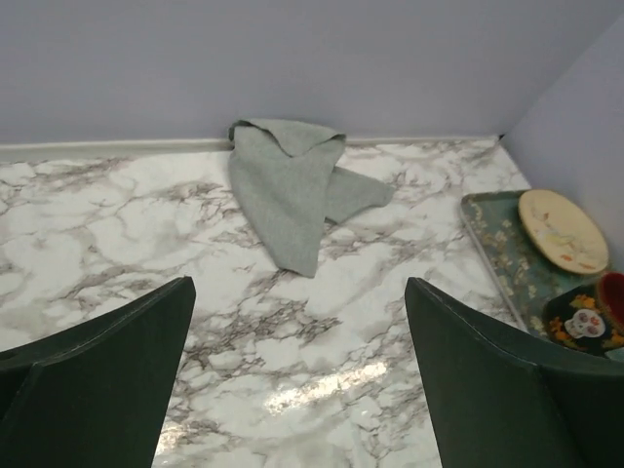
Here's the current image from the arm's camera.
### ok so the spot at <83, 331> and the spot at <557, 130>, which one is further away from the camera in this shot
The spot at <557, 130>

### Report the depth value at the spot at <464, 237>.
69.8 cm

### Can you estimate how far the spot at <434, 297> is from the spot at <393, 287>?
48.7 cm

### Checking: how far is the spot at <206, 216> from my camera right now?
56.4 cm

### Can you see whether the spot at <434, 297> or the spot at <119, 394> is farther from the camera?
The spot at <434, 297>

